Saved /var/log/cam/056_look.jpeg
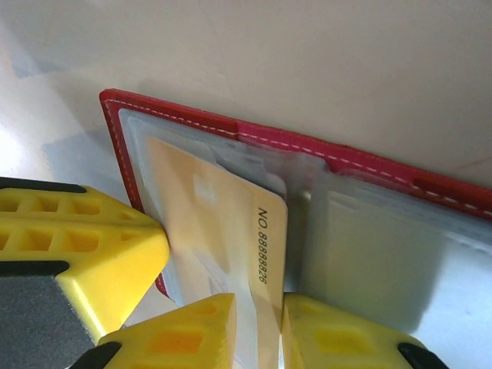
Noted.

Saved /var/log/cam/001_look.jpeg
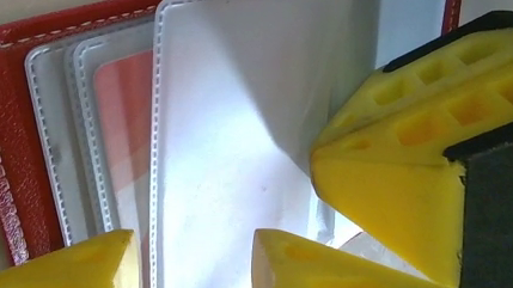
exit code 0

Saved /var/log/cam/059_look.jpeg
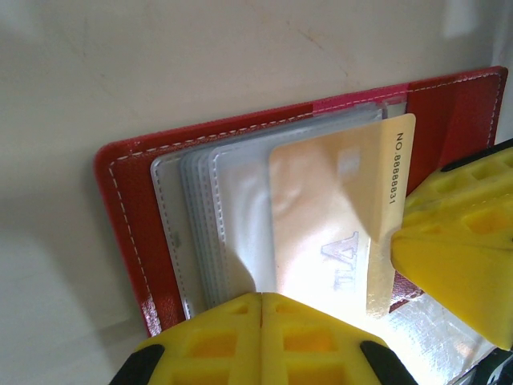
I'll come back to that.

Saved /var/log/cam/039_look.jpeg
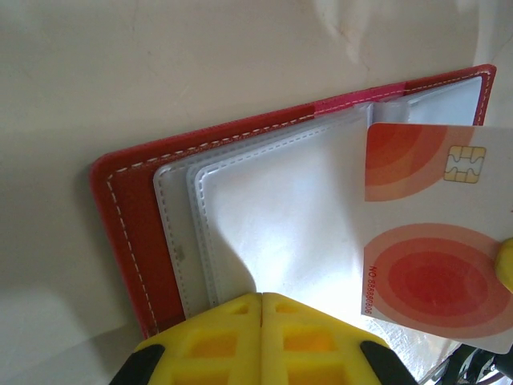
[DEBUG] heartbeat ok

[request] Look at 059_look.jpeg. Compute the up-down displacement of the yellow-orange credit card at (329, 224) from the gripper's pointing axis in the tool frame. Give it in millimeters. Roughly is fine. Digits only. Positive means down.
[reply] -21
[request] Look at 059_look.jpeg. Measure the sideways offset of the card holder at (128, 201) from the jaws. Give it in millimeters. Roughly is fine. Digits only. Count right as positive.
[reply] -31
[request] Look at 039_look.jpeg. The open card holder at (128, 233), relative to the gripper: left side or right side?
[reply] left
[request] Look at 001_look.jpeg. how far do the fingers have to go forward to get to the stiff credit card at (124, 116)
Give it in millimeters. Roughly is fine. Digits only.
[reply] 17
